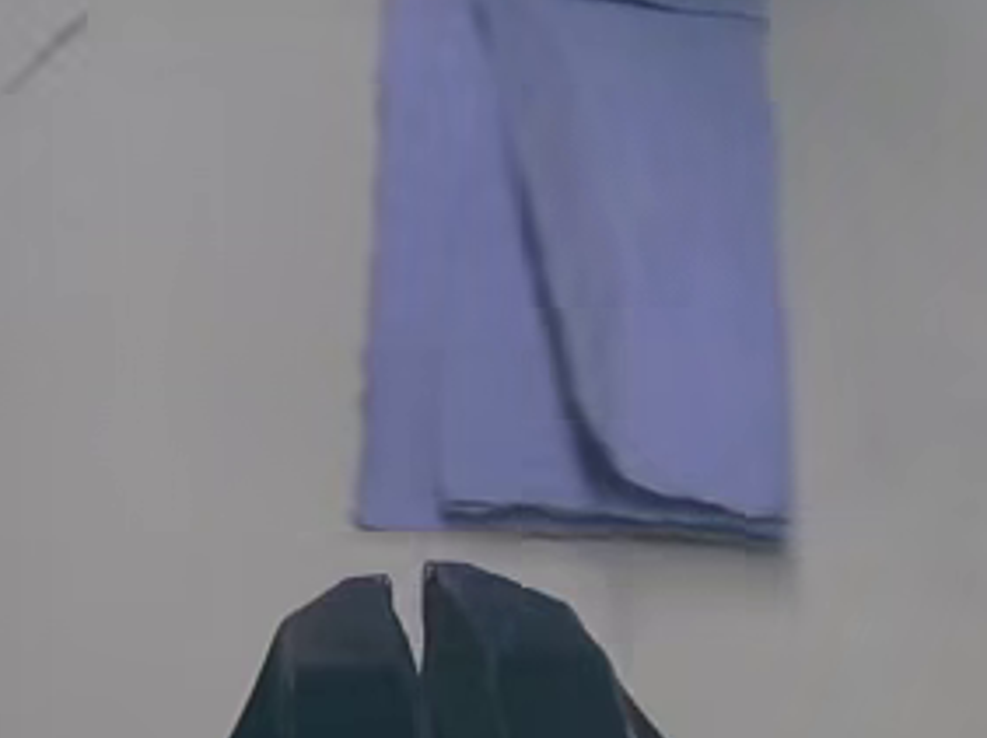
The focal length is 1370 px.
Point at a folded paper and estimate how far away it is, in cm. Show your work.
Position in the image: (582, 264)
Endpoints: (380, 162), (775, 176)
Span in pixels = sqrt((775 - 380)**2 + (176 - 162)**2) = 395 px
True span ~ 4.4 cm
Distance = focal length * true span / span in pixels = 1370 * 4.4 / 395 = 15.3 cm
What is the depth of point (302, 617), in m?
0.088
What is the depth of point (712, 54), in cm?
15.9
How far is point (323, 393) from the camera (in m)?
0.140
